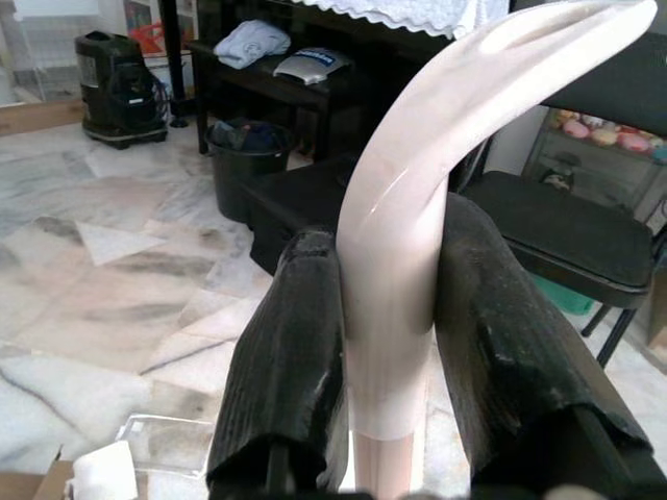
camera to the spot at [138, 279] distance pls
112.2cm.
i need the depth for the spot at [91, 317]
100.0cm.
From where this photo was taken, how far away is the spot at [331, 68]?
130.0cm.
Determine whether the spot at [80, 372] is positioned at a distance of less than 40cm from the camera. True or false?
False.
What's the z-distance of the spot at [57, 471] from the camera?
64.2cm.
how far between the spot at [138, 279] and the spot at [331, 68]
84.6cm.
